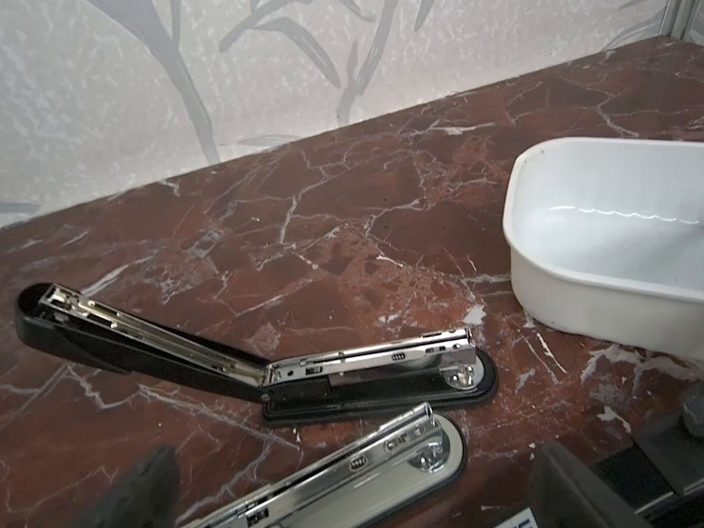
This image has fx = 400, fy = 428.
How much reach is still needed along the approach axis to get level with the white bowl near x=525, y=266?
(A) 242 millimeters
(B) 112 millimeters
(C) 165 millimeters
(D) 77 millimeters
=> (C)
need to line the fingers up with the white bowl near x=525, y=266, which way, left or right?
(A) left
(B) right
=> (B)
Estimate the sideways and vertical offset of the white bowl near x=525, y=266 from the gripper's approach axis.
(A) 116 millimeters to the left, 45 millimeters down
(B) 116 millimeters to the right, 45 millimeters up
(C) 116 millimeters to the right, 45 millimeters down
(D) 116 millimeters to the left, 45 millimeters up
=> (C)
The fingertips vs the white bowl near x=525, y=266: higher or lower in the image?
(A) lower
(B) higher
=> (A)
